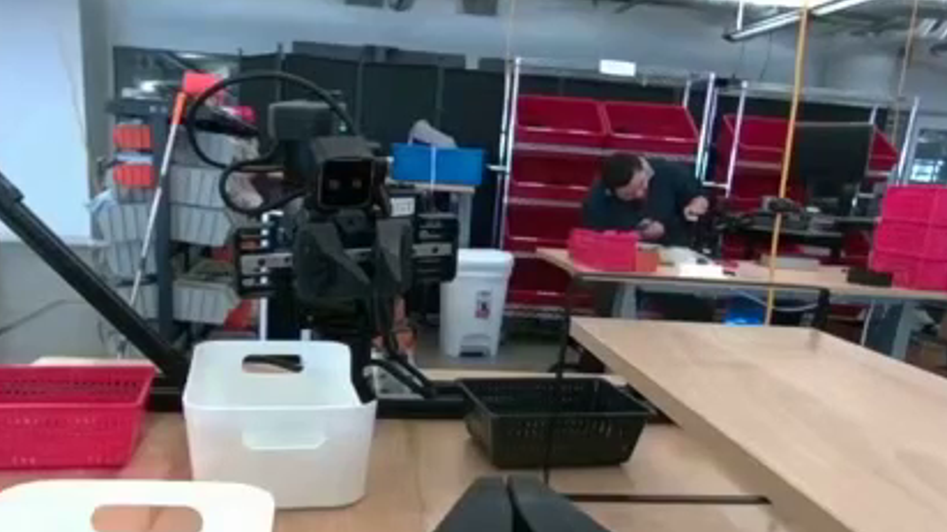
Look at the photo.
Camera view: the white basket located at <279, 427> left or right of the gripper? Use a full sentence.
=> In this image, the white basket located at <279, 427> sits on the gripper's left.
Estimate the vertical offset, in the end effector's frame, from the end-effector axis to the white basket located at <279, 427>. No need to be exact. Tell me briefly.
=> It's 16 cm down in the gripper's frame.
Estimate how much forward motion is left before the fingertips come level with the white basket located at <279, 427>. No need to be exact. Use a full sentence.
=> Measured along the approach axis, the fingertips are short of the white basket located at <279, 427> by 37 cm.
